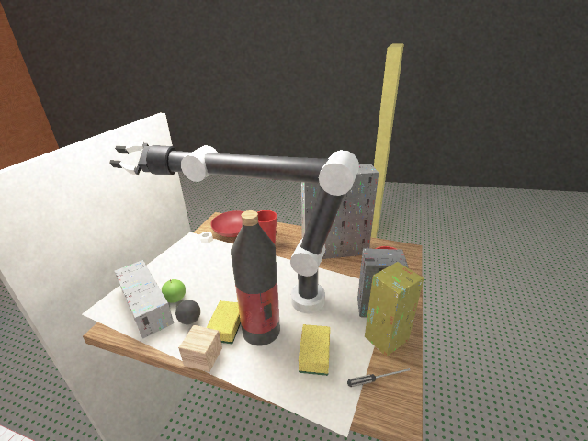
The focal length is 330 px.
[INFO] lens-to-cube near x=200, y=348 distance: 65.2 centimeters
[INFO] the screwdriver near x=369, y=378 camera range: 64.0 centimeters
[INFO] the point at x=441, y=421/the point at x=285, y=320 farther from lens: the point at x=441, y=421
